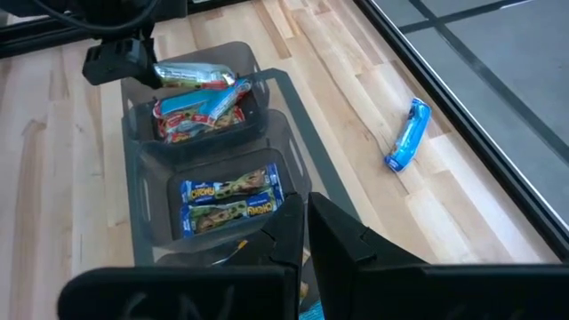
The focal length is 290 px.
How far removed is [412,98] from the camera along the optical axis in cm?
48.8

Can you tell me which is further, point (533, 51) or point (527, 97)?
point (533, 51)

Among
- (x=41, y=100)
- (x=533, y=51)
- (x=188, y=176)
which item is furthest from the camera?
(x=533, y=51)

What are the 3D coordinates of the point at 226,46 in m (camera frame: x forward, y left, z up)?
(0.448, 0.087, 0.172)

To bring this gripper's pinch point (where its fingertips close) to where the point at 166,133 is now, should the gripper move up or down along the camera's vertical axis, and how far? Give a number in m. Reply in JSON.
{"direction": "up", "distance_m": 0.055}

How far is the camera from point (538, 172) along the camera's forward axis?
4.404 ft

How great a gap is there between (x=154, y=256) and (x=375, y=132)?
361 millimetres

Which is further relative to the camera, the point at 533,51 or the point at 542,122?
the point at 533,51

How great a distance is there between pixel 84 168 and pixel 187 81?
0.217 m

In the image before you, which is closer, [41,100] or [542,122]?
[41,100]

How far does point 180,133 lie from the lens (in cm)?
43.1

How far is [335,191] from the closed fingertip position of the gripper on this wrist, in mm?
307

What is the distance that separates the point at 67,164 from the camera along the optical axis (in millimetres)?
442

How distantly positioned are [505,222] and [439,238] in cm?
9.3

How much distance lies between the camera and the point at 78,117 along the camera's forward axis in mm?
487

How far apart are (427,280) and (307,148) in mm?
410

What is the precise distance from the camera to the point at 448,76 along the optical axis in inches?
64.91

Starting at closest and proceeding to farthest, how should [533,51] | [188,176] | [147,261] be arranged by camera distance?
1. [147,261]
2. [188,176]
3. [533,51]

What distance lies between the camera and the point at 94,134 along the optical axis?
468 millimetres

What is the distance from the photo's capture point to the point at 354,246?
0.218 ft

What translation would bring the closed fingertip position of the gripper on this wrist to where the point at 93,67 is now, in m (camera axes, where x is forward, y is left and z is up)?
(0.156, 0.185, 0.103)

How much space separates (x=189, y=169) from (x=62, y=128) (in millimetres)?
243

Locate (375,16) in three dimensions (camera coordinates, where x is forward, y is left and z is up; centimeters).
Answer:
(58.0, -18.7, 28.5)

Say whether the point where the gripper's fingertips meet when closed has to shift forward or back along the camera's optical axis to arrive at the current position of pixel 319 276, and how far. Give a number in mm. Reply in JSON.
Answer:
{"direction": "back", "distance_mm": 20}

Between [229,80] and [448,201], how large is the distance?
0.341 metres

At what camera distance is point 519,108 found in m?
1.527

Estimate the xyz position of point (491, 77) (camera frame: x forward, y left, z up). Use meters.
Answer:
(1.637, -1.188, 0.459)
